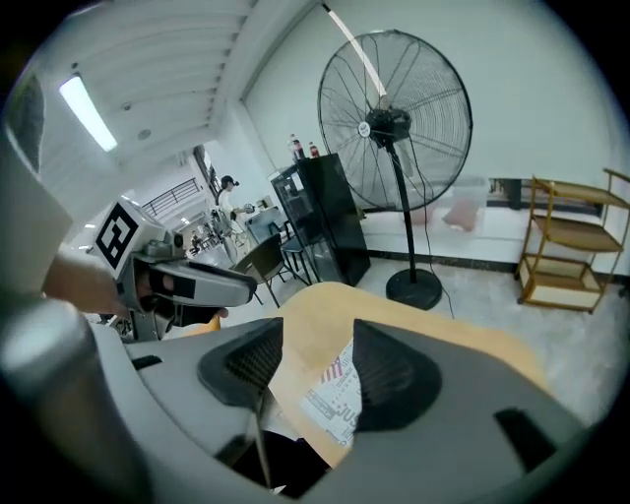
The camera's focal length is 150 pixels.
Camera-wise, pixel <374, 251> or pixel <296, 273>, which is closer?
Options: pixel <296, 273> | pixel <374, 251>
pixel <374, 251>
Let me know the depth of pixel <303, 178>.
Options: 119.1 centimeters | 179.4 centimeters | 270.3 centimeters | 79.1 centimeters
79.1 centimeters
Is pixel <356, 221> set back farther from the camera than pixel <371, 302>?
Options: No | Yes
Yes
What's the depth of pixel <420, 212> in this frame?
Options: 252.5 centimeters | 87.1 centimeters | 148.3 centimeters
87.1 centimeters
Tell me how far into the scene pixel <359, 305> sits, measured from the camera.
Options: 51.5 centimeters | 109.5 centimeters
51.5 centimeters
